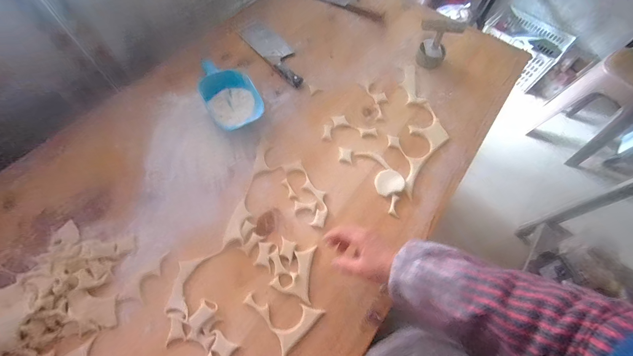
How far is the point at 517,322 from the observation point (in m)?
0.30

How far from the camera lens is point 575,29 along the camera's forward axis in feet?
5.59

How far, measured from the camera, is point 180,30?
82.4 centimetres

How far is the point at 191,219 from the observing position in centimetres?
54.1

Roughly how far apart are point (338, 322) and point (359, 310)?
41 mm

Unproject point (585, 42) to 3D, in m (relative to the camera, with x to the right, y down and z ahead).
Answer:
(1.666, -0.840, 1.724)

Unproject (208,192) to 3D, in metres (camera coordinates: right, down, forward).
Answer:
(-0.222, 0.030, 0.573)

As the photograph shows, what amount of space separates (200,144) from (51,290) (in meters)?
0.36

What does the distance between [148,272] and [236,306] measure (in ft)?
0.56

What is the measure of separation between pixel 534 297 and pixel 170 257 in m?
0.55

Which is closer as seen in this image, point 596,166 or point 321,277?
point 321,277

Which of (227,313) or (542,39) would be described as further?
(542,39)

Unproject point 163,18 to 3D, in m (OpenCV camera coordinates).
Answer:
(-0.432, -0.448, 0.783)

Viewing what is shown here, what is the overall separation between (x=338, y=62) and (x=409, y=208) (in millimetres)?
444

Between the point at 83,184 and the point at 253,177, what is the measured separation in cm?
35.4

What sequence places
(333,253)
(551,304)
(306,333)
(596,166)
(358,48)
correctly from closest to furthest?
(551,304), (306,333), (333,253), (358,48), (596,166)

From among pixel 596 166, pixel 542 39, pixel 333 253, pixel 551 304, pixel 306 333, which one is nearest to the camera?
pixel 551 304

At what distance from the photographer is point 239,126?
23.30 inches

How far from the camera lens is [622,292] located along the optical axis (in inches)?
38.85

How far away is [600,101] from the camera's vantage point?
1.55 m

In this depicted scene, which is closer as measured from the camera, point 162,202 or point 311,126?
point 162,202

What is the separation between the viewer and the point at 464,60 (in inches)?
30.17

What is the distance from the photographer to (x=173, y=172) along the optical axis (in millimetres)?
597
